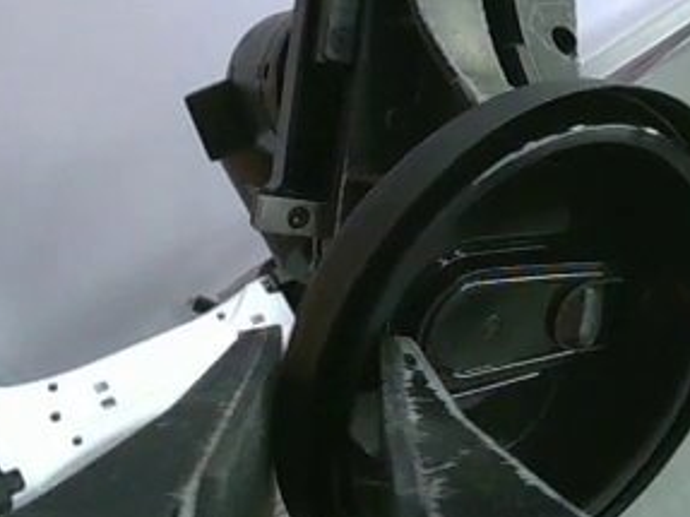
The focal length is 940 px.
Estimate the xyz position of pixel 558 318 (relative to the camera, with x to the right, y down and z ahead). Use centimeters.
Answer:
(4.1, 1.1, 17.8)

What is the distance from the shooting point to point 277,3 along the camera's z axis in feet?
2.392

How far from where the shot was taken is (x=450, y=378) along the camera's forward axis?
176 millimetres

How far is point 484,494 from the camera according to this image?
3.35 inches

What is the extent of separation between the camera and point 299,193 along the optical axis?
0.808ft

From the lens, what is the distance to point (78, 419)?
1.775ft

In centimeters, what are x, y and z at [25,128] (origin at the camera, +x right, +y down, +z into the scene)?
(-25.0, -10.2, 73.7)

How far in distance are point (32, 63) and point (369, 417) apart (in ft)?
2.072

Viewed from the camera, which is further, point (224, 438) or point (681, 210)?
point (681, 210)

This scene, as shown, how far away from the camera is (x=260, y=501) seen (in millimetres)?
117

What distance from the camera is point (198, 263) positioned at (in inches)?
34.28

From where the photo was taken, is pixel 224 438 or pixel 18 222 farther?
pixel 18 222

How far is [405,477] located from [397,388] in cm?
2.7

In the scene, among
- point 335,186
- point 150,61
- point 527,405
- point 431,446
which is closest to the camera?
point 431,446

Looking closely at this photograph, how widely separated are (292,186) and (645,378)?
104mm

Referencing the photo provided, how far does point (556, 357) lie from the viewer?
18.4 cm

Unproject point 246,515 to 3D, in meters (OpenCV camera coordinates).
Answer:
(-0.011, 0.028, 0.104)

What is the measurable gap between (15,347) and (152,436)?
0.823 m

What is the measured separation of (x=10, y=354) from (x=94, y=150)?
231 mm

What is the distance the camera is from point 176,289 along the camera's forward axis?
34.88 inches

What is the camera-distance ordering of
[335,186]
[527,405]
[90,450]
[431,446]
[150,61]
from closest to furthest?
[431,446] < [527,405] < [335,186] < [90,450] < [150,61]

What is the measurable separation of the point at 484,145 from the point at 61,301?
0.766 meters

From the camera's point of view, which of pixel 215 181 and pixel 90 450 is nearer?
pixel 90 450
